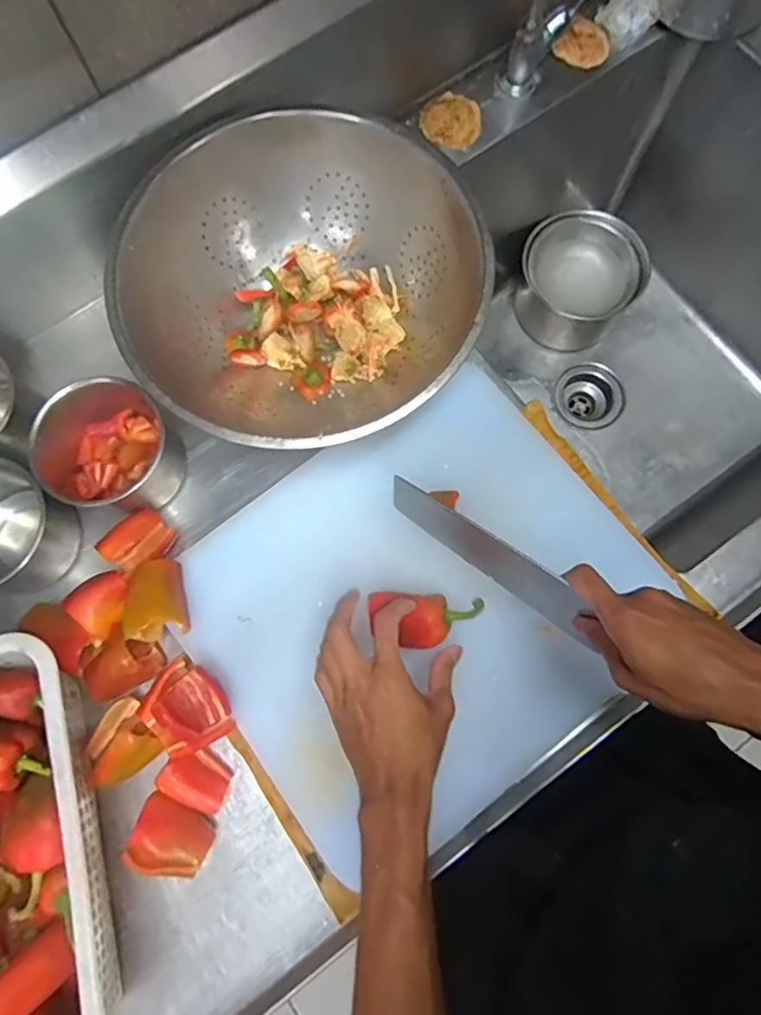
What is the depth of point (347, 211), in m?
0.490
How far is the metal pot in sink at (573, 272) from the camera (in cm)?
94.7
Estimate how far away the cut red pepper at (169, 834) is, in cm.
49.0
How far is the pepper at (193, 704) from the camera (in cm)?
49.2
